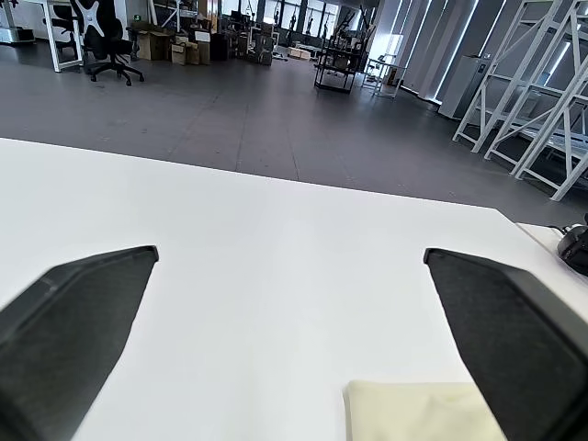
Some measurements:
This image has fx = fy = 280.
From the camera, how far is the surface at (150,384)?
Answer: ~162 millimeters.
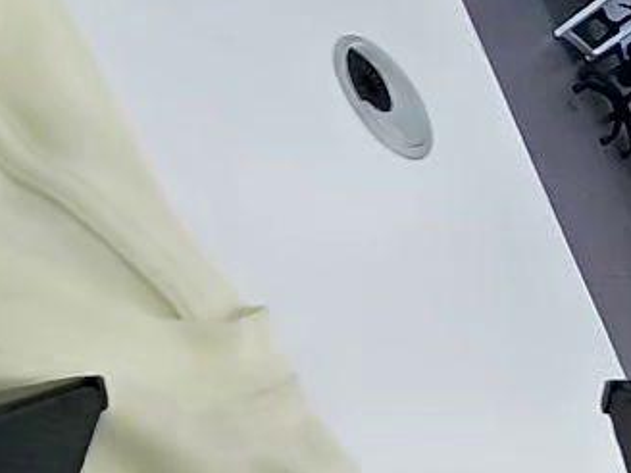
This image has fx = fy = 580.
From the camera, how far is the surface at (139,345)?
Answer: ~127 millimeters.
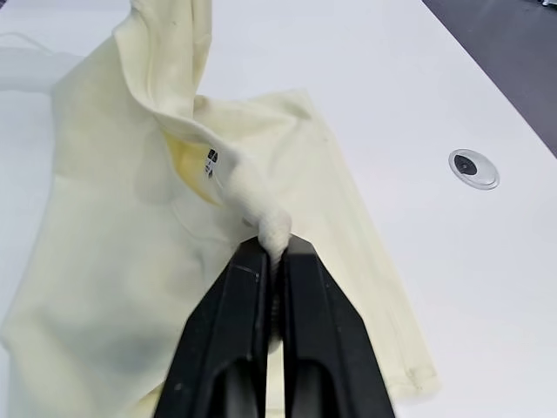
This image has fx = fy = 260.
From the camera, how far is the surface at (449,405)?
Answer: ~178 millimeters.
